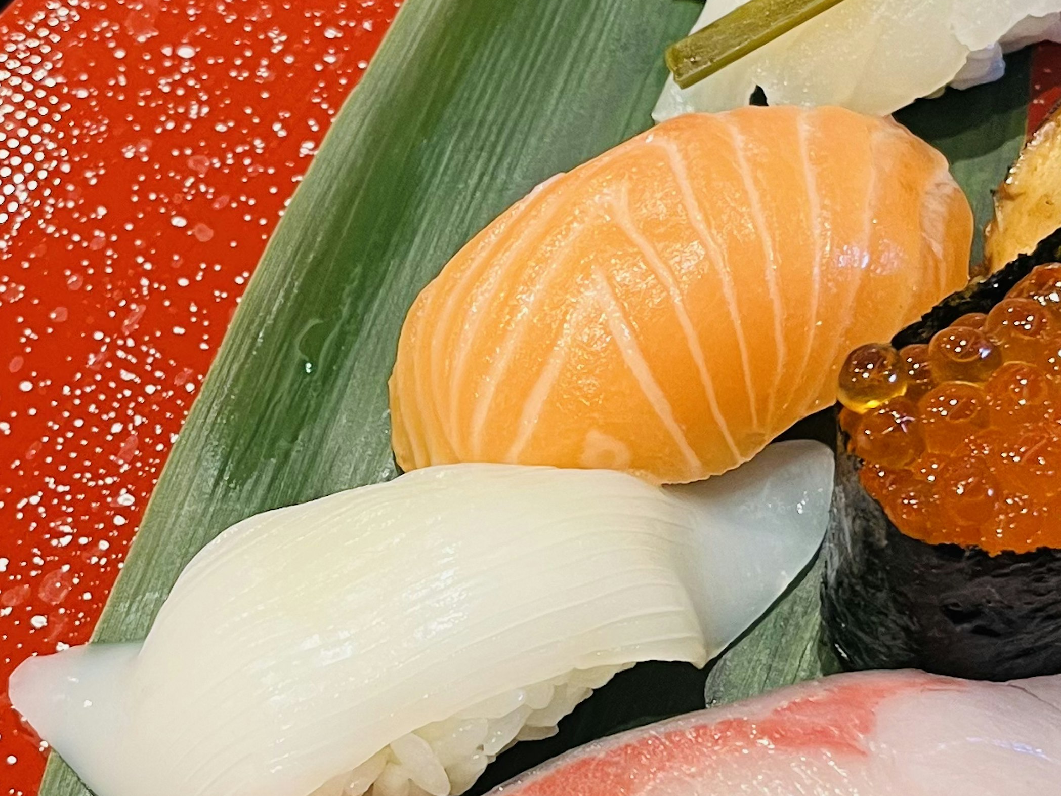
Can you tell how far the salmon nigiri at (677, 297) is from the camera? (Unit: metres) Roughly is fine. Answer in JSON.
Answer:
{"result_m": 0.29}
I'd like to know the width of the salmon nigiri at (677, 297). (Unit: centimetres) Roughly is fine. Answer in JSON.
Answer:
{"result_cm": 4}
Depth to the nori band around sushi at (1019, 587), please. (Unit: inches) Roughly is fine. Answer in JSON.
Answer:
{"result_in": 11}
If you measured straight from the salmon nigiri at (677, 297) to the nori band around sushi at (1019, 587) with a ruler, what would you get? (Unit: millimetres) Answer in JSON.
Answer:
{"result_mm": 47}
